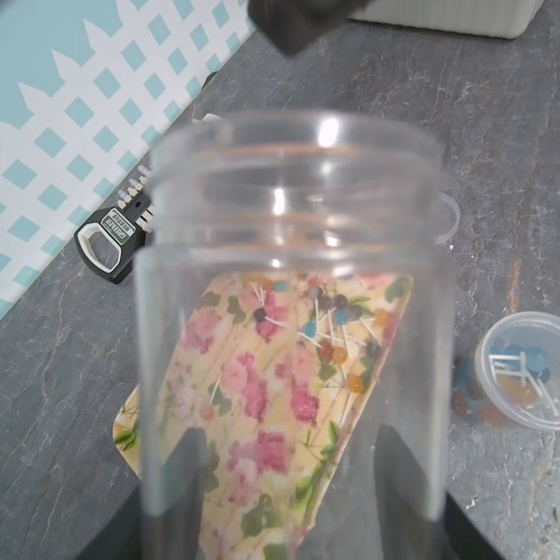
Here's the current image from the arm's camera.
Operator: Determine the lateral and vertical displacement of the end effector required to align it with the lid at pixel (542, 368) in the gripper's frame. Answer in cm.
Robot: 13.3 centimetres right; 2.8 centimetres down
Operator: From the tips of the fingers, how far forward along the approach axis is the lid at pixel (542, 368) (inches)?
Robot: approximately 2.4 inches
